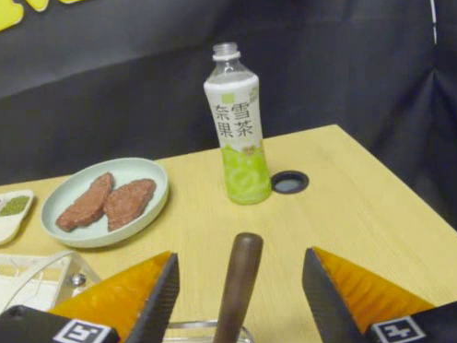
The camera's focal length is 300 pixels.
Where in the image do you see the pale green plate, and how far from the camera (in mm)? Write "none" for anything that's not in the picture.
(145, 173), 470 mm

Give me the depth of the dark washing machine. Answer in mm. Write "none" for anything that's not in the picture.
none

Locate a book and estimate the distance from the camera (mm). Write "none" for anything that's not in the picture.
none

